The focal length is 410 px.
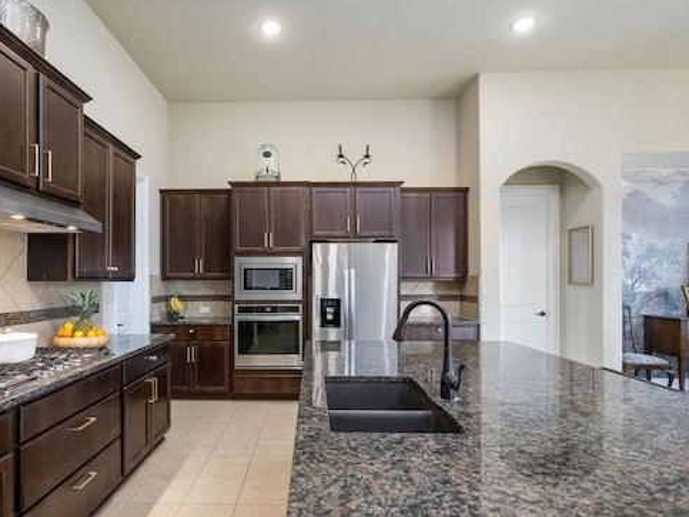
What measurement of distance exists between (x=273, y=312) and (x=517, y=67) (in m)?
3.34

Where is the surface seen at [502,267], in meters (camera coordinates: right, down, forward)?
(1.79, 0.12, 4.95)

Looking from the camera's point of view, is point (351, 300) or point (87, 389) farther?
point (351, 300)

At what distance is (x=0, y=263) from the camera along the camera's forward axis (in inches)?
80.6

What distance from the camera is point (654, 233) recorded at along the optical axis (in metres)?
5.12

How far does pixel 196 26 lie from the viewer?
10.7 feet

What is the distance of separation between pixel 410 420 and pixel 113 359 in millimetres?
1651

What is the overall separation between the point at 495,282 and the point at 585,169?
1.39 m

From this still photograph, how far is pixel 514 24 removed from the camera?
3.50m

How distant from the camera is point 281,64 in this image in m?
3.94

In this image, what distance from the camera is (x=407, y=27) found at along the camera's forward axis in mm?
3459

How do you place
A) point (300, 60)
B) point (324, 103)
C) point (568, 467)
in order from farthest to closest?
1. point (324, 103)
2. point (300, 60)
3. point (568, 467)

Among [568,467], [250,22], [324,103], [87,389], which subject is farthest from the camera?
[324,103]

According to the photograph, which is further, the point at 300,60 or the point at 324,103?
the point at 324,103

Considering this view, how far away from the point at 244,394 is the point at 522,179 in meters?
3.94

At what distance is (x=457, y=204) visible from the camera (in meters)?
4.54

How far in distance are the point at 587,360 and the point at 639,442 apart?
152 inches

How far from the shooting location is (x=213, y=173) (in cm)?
467

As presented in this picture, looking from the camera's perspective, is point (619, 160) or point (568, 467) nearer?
point (568, 467)

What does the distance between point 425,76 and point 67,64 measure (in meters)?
3.17

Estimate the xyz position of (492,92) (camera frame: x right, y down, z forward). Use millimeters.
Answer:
(1427, -1622, 4287)

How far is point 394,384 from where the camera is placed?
1639 mm

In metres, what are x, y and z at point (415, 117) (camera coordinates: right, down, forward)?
(0.78, -1.59, 4.86)
